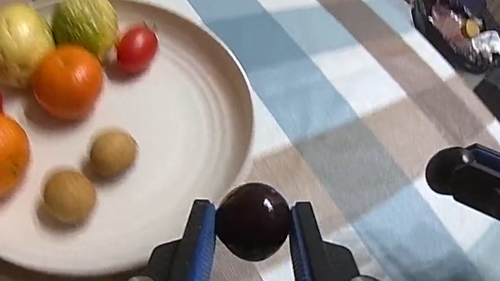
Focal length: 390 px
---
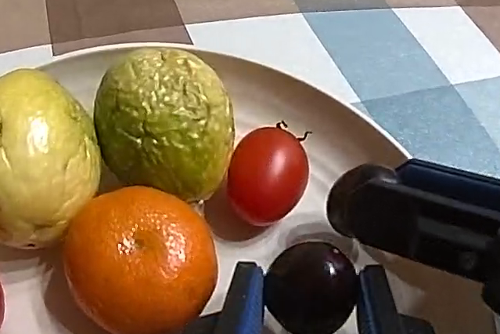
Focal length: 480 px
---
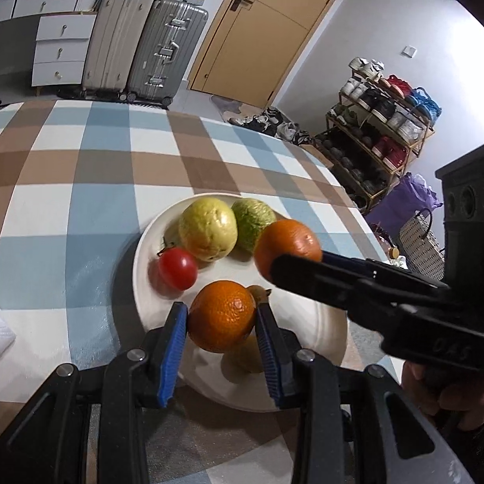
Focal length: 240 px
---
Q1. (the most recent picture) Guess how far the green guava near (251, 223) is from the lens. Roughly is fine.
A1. That's 8 inches.

